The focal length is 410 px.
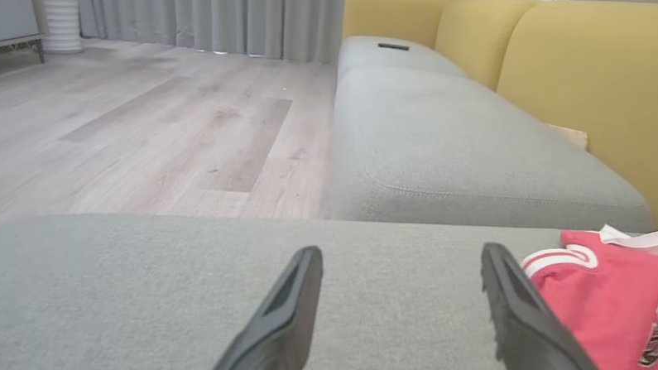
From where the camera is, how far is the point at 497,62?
1595mm

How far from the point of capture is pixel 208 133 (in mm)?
1778

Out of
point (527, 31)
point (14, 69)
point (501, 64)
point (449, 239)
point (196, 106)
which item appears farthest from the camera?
point (14, 69)

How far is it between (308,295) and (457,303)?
0.244 m

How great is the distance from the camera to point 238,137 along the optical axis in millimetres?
1755

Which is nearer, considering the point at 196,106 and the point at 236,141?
the point at 236,141

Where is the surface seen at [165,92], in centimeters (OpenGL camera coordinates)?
(-82.8, 47.3, -229.8)

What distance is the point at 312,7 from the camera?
3.518m

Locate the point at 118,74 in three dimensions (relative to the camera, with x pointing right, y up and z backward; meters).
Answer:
(-1.191, 0.630, -2.594)

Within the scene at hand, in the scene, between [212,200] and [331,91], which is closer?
[212,200]

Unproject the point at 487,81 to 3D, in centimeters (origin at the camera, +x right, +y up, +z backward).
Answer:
(66.1, 43.6, -165.0)

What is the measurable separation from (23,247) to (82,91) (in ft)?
6.837

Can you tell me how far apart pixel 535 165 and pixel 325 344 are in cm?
57.7

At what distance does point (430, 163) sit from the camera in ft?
2.185

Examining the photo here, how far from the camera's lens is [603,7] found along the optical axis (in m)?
1.020

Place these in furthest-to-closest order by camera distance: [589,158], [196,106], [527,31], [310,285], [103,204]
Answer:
[196,106] > [527,31] > [103,204] > [589,158] > [310,285]

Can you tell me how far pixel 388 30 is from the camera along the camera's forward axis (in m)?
2.747

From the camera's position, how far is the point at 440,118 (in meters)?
0.869

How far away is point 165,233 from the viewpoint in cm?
41.0

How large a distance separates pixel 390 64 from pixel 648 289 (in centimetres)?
141.1

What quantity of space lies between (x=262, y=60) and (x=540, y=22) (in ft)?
8.274

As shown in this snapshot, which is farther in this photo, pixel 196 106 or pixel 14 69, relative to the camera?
pixel 14 69

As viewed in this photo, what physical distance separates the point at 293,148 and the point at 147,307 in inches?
55.97
